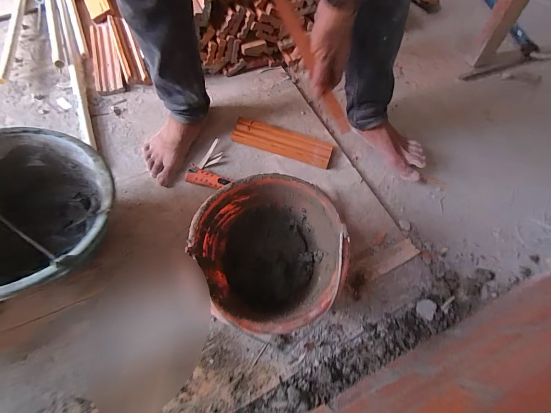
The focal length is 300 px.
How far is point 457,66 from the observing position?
86.3 centimetres

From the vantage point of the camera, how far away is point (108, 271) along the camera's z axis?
593 millimetres

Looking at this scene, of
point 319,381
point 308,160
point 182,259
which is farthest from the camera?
point 308,160

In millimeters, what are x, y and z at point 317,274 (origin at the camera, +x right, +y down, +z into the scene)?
(72, 115, 519)

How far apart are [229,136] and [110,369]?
51.2cm

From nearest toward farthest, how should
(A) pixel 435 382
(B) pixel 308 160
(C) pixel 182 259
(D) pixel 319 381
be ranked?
(A) pixel 435 382 → (D) pixel 319 381 → (C) pixel 182 259 → (B) pixel 308 160

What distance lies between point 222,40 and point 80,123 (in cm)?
37.4

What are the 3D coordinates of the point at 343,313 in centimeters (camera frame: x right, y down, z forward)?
(12.8, 20.3, 57.8)

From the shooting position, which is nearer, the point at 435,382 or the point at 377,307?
the point at 435,382

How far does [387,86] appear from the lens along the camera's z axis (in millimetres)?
600

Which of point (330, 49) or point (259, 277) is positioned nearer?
point (330, 49)

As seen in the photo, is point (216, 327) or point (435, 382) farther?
point (216, 327)

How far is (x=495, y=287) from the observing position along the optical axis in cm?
62.1

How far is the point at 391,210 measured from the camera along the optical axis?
679 millimetres

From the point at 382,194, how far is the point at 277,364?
42.1cm

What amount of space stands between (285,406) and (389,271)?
312 mm

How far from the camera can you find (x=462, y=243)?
65.2cm

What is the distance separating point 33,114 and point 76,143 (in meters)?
0.344

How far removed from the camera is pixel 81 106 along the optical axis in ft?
2.310

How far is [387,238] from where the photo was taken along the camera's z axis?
25.02 inches

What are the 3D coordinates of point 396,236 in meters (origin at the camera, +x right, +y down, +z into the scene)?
(0.254, 0.062, 0.640)

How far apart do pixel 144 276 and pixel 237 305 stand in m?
0.197

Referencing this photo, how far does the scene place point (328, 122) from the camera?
756mm
